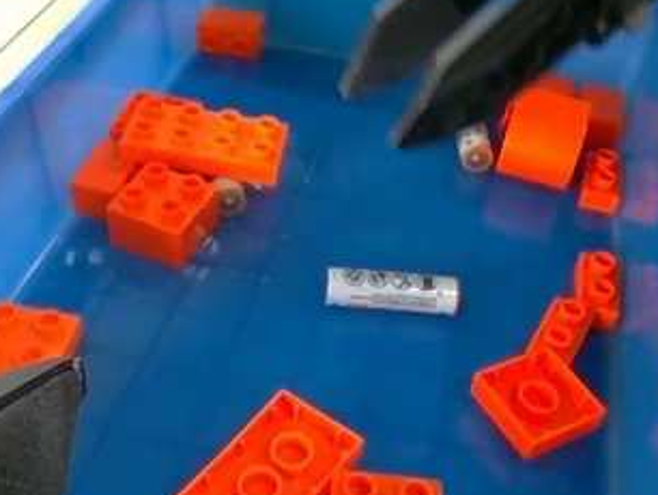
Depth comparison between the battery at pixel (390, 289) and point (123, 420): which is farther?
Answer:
I'd go with the battery at pixel (390, 289).
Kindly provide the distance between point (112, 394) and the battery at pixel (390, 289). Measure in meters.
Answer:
It comes to 0.100 m.
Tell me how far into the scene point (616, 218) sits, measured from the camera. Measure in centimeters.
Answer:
It's roughly 34.8 cm from the lens.
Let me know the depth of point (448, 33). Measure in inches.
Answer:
Somewhere near 13.0 in.
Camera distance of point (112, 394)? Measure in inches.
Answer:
Somewhere near 10.3 in.
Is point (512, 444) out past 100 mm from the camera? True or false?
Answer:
true
